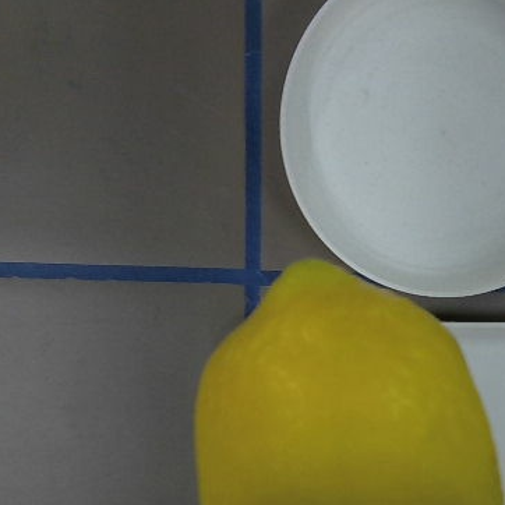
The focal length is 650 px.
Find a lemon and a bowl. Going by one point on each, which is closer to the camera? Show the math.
Lemon: pixel (350, 487), depth ≈ 13.0 cm
Bowl: pixel (454, 98), depth ≈ 39.2 cm
Comparison: 13.0 < 39.2
Answer: lemon
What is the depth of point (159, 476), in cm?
44.3
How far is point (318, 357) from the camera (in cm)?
13.6
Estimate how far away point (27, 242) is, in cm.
40.9
